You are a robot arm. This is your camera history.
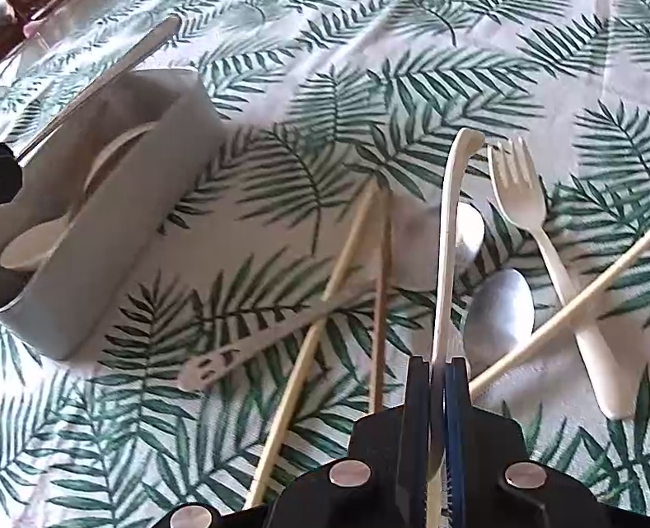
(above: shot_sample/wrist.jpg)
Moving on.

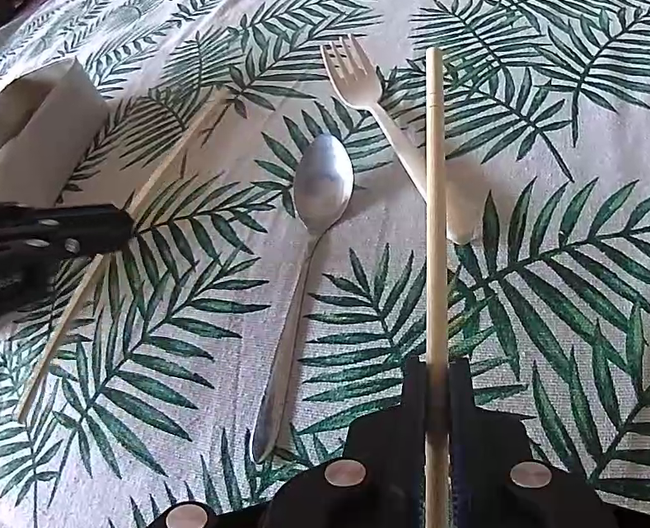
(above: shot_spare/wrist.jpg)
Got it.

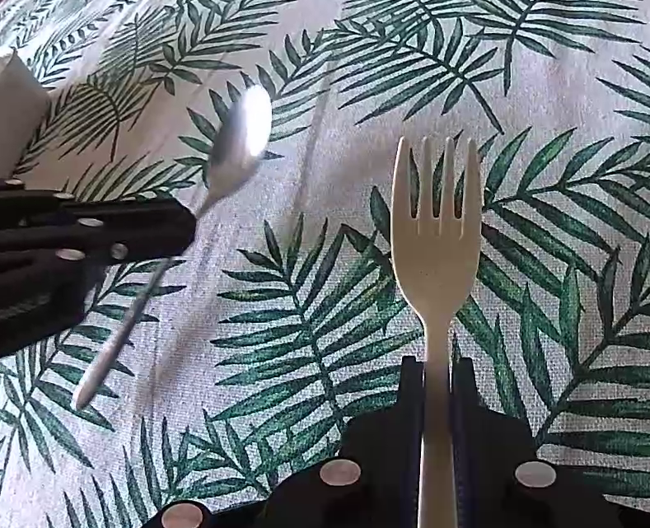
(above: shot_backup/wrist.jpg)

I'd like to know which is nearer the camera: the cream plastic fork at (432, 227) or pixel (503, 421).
Pixel (503, 421) is nearer.

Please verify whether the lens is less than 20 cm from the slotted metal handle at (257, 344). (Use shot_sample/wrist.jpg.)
No

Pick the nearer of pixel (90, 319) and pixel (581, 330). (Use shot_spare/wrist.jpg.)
Pixel (581, 330), I think.

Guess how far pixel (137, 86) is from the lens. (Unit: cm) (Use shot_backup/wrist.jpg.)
Estimated at 30.2 cm.

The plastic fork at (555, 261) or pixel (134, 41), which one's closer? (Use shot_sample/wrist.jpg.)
The nearer one is the plastic fork at (555, 261).

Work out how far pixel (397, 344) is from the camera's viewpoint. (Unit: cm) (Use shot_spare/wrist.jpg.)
Looks like 18.3 cm.

